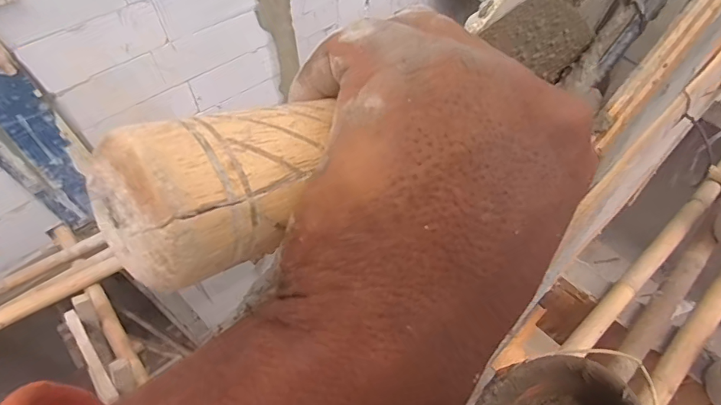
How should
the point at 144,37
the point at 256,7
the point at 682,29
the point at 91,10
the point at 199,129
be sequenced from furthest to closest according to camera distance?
the point at 256,7 → the point at 144,37 → the point at 91,10 → the point at 682,29 → the point at 199,129

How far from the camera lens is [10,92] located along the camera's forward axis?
152.4 cm

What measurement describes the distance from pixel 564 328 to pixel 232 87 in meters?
1.85

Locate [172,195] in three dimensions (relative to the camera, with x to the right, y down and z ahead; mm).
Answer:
(-32, -1, 76)

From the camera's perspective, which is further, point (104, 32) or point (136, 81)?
point (136, 81)

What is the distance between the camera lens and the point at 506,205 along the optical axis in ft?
0.31

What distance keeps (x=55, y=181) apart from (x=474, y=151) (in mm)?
2127

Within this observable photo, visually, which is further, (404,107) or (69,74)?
(69,74)

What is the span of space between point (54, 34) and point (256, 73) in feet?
2.74

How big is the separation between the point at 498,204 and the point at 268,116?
0.06m

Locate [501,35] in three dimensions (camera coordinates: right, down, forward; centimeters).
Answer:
(6.5, -7.7, 19.3)

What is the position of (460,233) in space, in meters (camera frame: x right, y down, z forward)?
(0.021, 0.007, 0.089)

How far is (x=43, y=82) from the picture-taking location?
1586mm

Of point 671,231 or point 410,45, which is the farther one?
point 671,231

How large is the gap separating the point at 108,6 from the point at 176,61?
1.067 feet

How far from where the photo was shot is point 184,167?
78 mm

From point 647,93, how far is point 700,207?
6.032ft

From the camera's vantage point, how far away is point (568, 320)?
5.374ft

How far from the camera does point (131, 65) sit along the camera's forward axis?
176.9cm

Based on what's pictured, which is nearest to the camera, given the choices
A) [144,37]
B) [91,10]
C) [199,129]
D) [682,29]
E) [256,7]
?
[199,129]

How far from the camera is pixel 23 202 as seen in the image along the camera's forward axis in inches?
70.38

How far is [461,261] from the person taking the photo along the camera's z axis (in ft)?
0.29

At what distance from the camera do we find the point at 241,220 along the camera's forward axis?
3.34 inches
